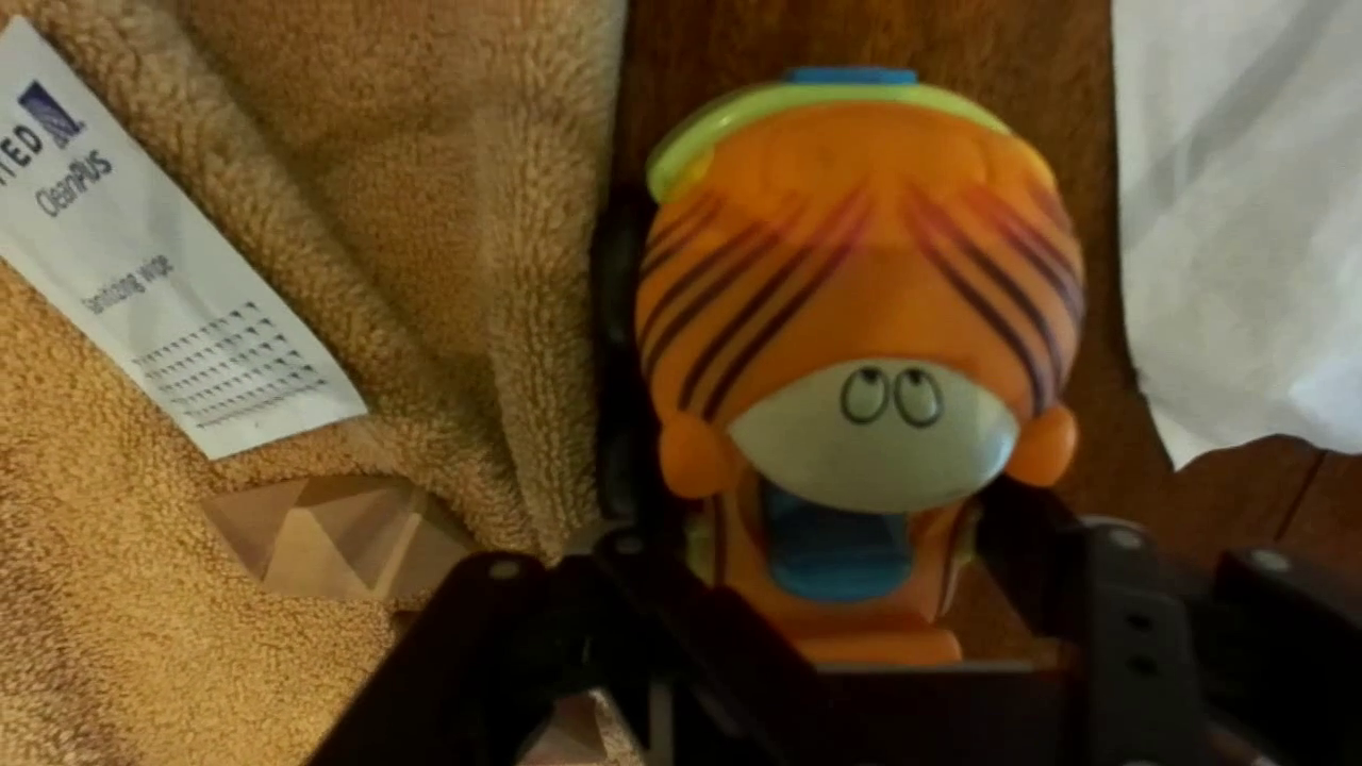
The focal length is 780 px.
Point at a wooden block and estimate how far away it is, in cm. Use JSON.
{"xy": [352, 538], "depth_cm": 16.8}
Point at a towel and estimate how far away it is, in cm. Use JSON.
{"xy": [376, 131], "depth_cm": 15.3}
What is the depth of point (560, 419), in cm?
15.3
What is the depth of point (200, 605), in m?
0.203
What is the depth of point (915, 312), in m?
0.113
